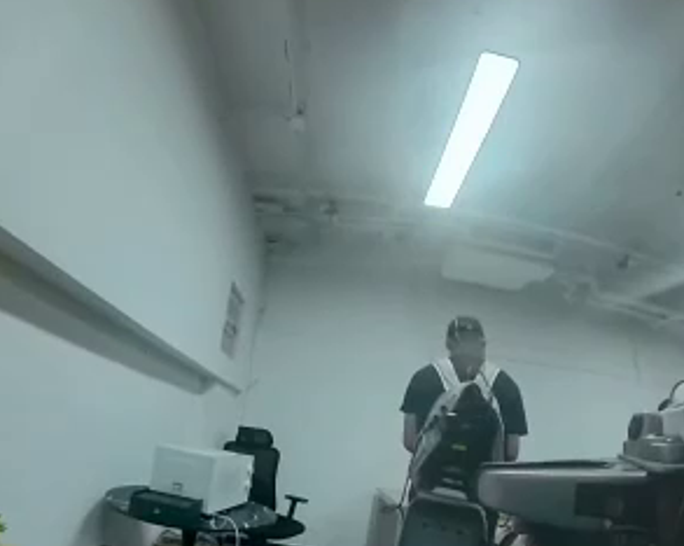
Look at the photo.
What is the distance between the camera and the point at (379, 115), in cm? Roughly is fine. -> About 235 cm
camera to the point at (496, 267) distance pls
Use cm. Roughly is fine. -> About 327 cm
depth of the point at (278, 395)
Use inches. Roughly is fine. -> About 122 in
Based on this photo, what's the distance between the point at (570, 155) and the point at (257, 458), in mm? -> About 3201 mm
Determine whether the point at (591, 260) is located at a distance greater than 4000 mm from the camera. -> No
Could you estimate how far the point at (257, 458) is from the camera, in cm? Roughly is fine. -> About 242 cm
